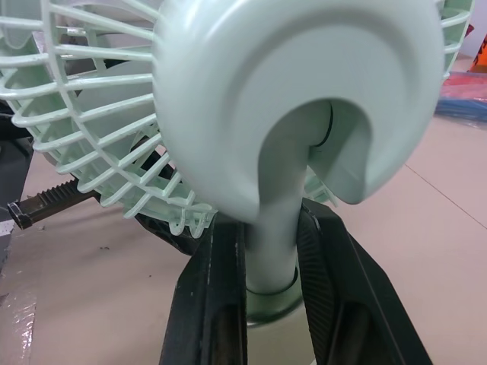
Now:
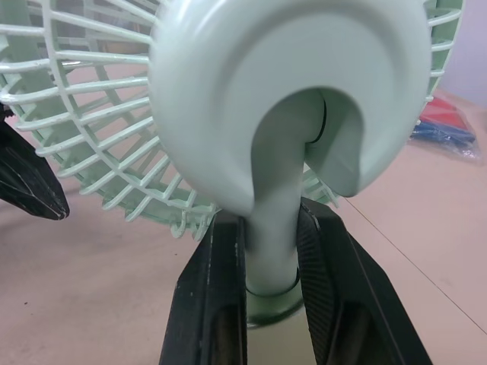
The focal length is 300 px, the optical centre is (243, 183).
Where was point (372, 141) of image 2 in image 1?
moved
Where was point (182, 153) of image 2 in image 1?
moved
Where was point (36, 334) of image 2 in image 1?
[166, 303]
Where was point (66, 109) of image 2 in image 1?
moved
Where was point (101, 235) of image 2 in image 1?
hidden
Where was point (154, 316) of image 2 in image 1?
hidden
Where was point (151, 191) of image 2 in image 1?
moved
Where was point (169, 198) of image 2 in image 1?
moved
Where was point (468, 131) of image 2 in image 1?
out of view
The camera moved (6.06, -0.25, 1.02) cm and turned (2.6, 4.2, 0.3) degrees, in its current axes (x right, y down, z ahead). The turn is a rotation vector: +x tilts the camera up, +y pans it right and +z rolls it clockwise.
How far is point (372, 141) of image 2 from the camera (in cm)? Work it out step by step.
In image 1: it moved, so can't triangulate
Depth by eye ≈ 5.9 cm
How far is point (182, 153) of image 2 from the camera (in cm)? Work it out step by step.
In image 1: it moved, so can't triangulate
Depth by eye ≈ 5.6 cm
